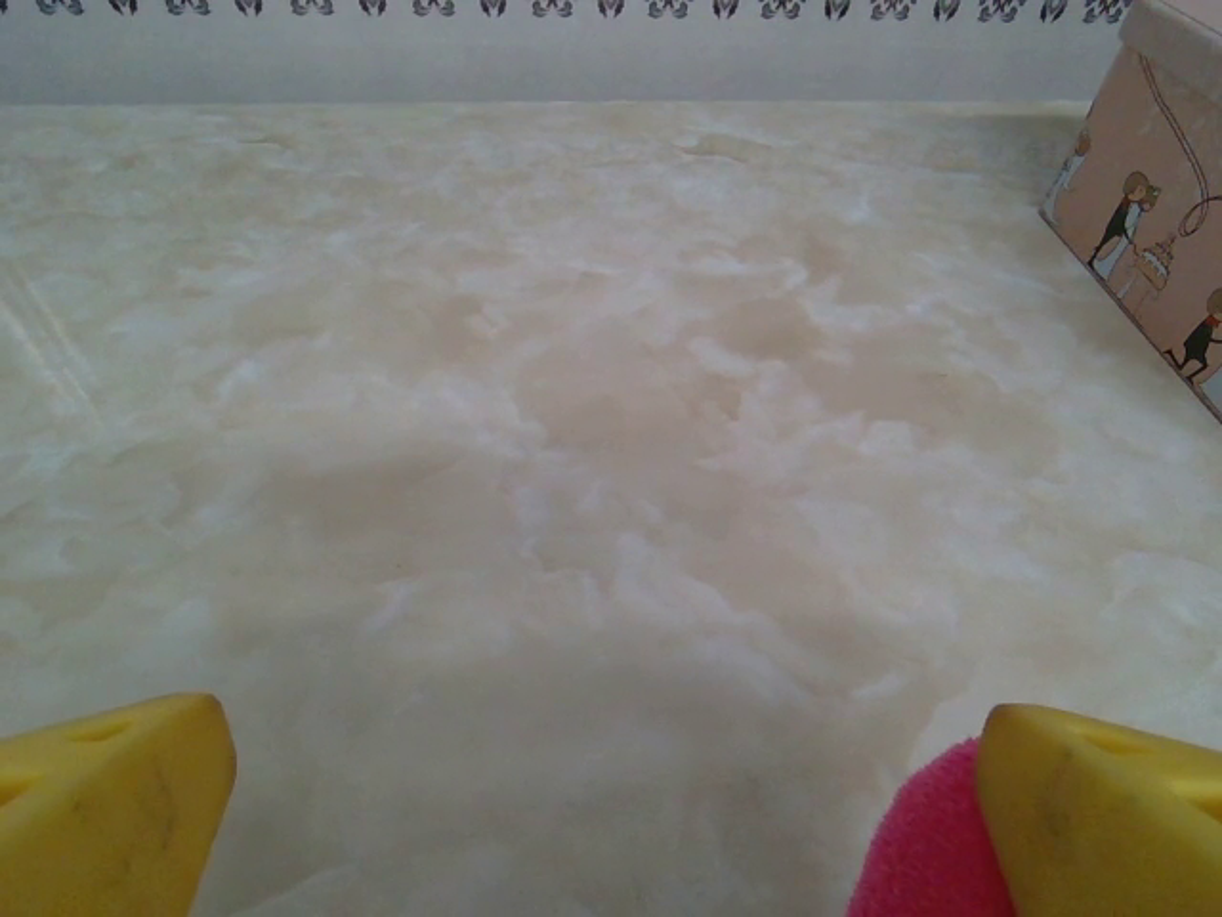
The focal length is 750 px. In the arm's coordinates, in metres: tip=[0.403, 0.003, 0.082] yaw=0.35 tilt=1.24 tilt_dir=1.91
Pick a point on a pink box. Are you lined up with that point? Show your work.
Pink box: pixel (1135, 195)
Going straight down, the gripper lands at: (584, 901)
Error right in the image ≈ 0.196 m
Error up in the image ≈ 0.222 m
Image right, in the arm's axes = (cos(yaw), sin(yaw)) = (cos(0.35), sin(0.35)) = (0.939, 0.343)
Image up, in the arm's axes = (-sin(yaw), cos(yaw)) = (-0.343, 0.939)
Move = error right · image right + error up · image up = 0.196 · (0.939, 0.343) + 0.222 · (-0.343, 0.939) = (0.108, 0.276) m
Target = tip + move = (0.403, 0.003) + (0.108, 0.276) = (0.511, 0.279) m
Distance to move = √(0.108² + 0.276²) = 0.296 m
Lined up (within 0.02 m)? 0.296 ≥ 0.02, so no
